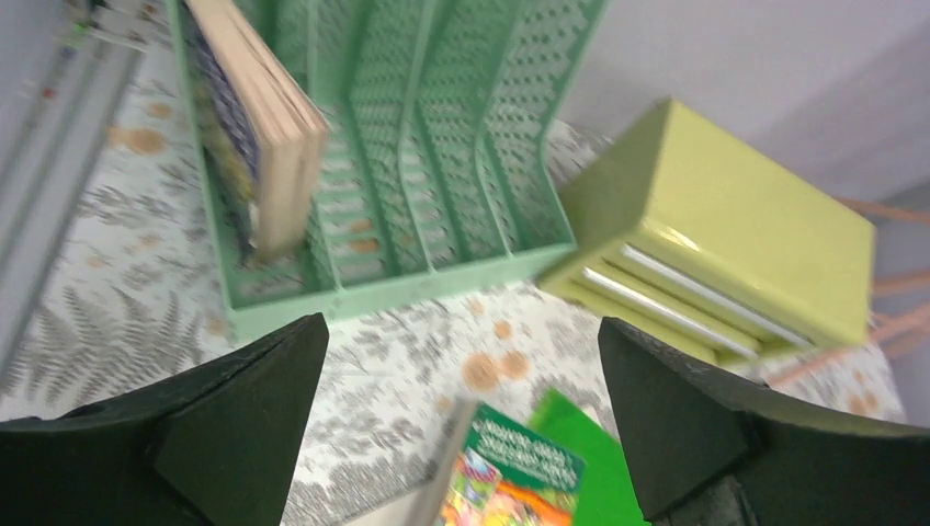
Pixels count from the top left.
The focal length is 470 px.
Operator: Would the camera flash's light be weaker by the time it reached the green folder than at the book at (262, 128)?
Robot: Yes
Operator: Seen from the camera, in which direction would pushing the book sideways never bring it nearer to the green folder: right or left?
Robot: Left
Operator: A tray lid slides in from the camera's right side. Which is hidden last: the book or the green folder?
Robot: The book
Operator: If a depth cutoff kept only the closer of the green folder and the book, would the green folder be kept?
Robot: No
